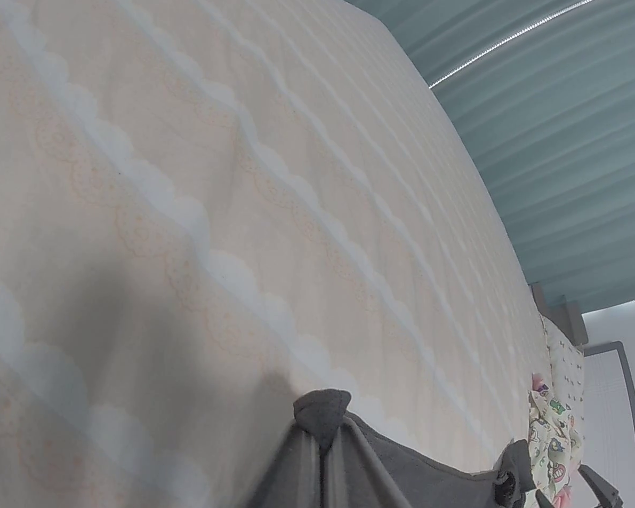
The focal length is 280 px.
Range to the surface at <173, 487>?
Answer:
That's 0.071 m.
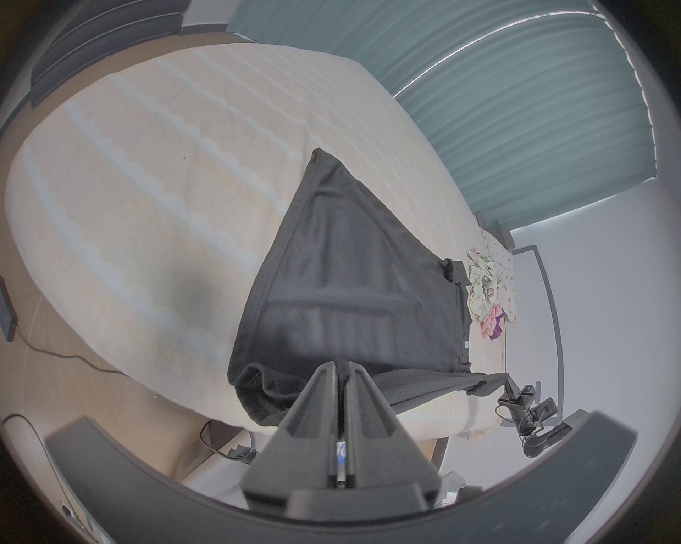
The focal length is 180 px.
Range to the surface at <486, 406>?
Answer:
That's 0.579 m.
